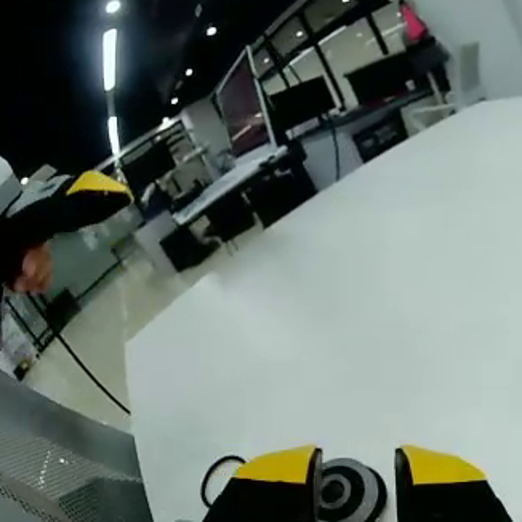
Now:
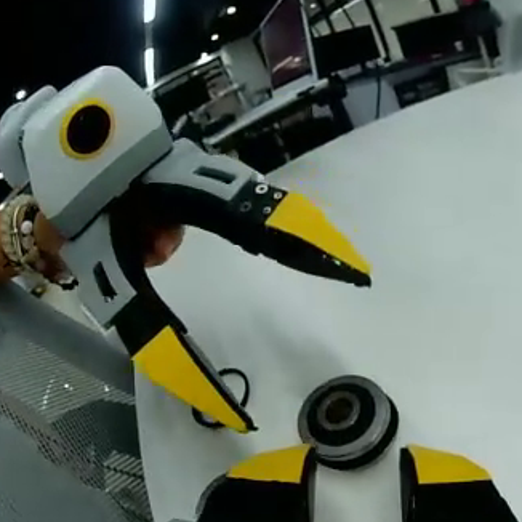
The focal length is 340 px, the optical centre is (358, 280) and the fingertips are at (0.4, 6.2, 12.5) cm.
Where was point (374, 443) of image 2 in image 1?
[366, 516]
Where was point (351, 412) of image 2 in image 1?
[344, 492]
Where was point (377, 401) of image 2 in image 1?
[365, 480]
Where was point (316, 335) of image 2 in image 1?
[301, 392]
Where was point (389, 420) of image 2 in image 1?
[378, 494]
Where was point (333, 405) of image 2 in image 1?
[328, 487]
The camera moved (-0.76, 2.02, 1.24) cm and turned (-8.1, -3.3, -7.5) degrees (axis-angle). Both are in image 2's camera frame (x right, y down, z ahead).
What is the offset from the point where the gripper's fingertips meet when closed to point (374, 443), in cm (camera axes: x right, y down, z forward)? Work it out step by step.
Same point in image 1: (366, 516)
Lens distortion: too large to triangulate
Depth by eye ≈ 12.6 cm
Right of the camera ≈ 0.7 cm
Down from the camera ≈ 6.6 cm
Offset = (right, down, depth) - fingertips = (0.7, 6.6, 12.6) - (0.4, 6.2, 12.5) = (0.3, 0.4, 0.1) cm
Would the fingertips close on that exact spot? yes
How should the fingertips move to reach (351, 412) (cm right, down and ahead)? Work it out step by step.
Same point in image 1: (344, 492)
Lens distortion: too large to triangulate
Depth by eye ≈ 13.7 cm
Right of the camera ≈ -0.3 cm
Down from the camera ≈ 5.6 cm
Offset = (right, down, depth) - fingertips = (-0.3, 5.6, 13.7) - (0.4, 6.2, 12.5) = (-0.7, -0.6, 1.2) cm
Would the fingertips close on that exact spot? maybe
